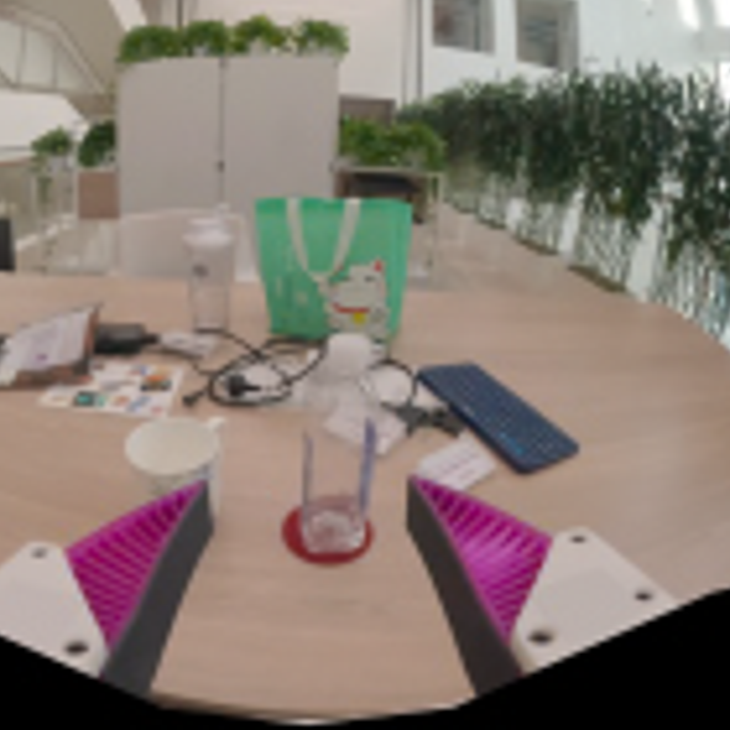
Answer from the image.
The depth at the point at (127, 153) is 261 cm.
Of the point at (75, 169) and the round wooden table at pixel (638, 398), the camera is closer to the round wooden table at pixel (638, 398).
From where the picture was taken, the point at (278, 59) is about 250 cm away.
distance from the round wooden table at pixel (638, 398) to the point at (127, 153) is roughly 324 cm
The distance from the camera to the point at (169, 96) is 248 cm.
Measured from the camera, the farther of the point at (508, 273) and the point at (91, 190) is the point at (508, 273).
From where the picture was taken, the point at (440, 649) is about 32 cm away.
The point at (508, 273) lies at a distance from the point at (440, 649) of about 396 cm.
